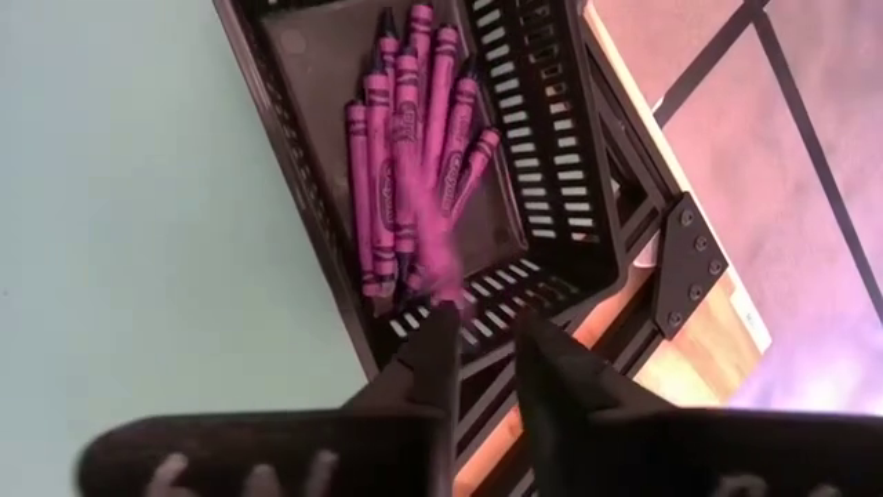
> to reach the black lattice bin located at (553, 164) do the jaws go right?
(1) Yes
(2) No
(1) Yes
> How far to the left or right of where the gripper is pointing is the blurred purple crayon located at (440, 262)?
1.4 cm to the left
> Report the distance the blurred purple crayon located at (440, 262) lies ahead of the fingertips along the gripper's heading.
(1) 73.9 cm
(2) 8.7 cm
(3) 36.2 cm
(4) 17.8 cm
(2) 8.7 cm
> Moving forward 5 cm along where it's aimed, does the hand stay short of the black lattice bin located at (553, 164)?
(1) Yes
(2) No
(1) Yes
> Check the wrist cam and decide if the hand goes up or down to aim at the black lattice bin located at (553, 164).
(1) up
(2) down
(1) up
